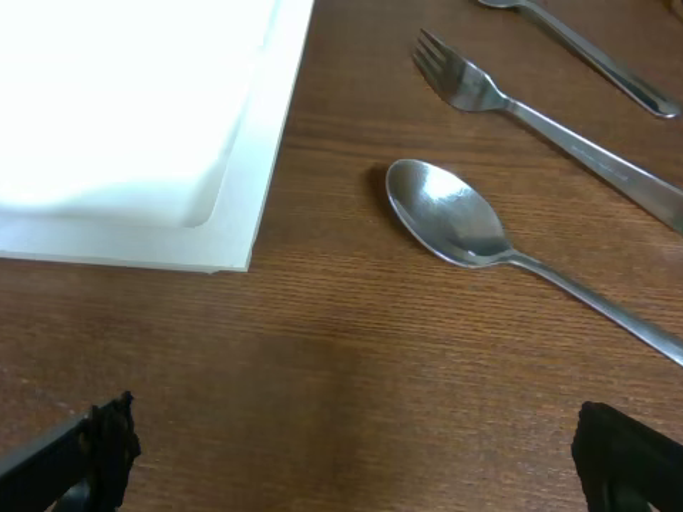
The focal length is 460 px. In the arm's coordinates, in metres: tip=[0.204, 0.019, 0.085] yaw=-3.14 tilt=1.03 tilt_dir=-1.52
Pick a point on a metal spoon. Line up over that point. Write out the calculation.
Metal spoon: pixel (662, 105)
Where the gripper would land: (368, 486)
Error right in the image ≈ 0.172 m
Error up in the image ≈ 0.197 m
Image right, in the arm's axes = (cos(yaw), sin(yaw)) = (cos(-3.14), sin(-3.14)) = (-1.000, -0.002)
Image up, in the arm's axes = (-sin(yaw), cos(yaw)) = (0.002, -1.000)
Move = error right × image right + error up × image up = 0.172 × (-1.000, -0.002) + 0.197 × (0.002, -1.000) = (-0.172, -0.197) m
Goal = tip + move = (0.204, 0.019) + (-0.172, -0.197) = (0.032, -0.178) m
Distance to move = √((-0.172)² + (-0.197)²) = 0.262 m
Lined up before the move (within 0.02 m)? 0.262 ≥ 0.02, so no
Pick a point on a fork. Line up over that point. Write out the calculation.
Fork: pixel (466, 87)
Where the gripper would land: (368, 486)
Error right in the image ≈ 0.059 m
Error up in the image ≈ 0.205 m
Image right, in the arm's axes = (cos(yaw), sin(yaw)) = (cos(-3.14), sin(-3.14)) = (-1.000, -0.002)
Image up, in the arm's axes = (-sin(yaw), cos(yaw)) = (0.002, -1.000)
Move = error right × image right + error up × image up = 0.059 × (-1.000, -0.002) + 0.205 × (0.002, -1.000) = (-0.059, -0.205) m
Goal = tip + move = (0.204, 0.019) + (-0.059, -0.205) = (0.145, -0.186) m
Distance to move = √((-0.059)² + (-0.205)²) = 0.213 m
Lined up before the move (within 0.02 m)? 0.213 ≥ 0.02, so no
